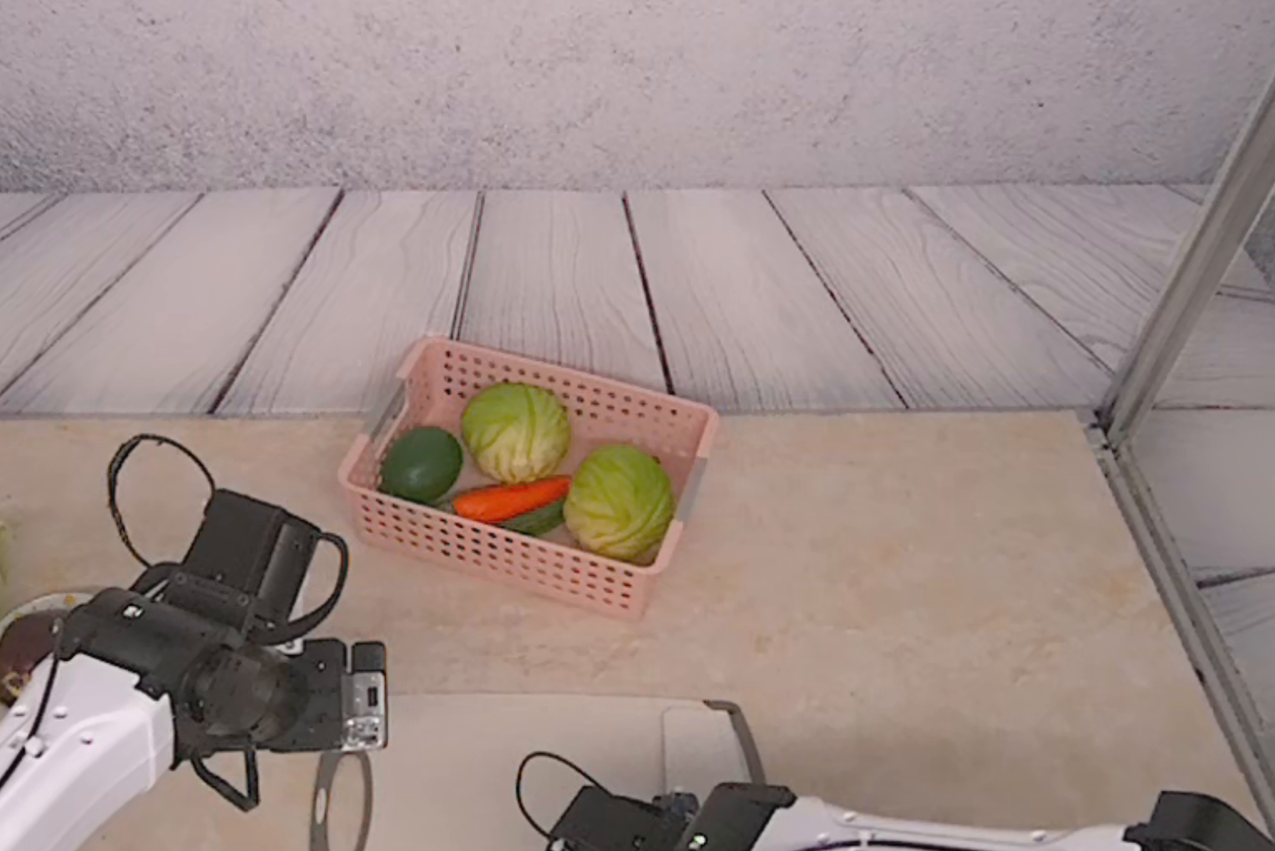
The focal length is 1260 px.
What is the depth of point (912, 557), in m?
1.128
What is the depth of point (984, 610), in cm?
108.9
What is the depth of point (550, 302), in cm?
116.6
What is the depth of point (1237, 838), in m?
0.487
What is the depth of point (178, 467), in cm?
67.9
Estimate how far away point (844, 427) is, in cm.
124.0
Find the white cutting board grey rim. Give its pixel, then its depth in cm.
(486, 778), 75.0 cm
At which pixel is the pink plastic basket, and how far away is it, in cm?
(440, 378), 122.1 cm
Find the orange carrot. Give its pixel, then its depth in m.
(490, 507), 1.129 m
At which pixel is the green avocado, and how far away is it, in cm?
(420, 462), 114.4 cm
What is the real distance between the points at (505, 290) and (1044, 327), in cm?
51.8
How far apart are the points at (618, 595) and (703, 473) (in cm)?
14.4
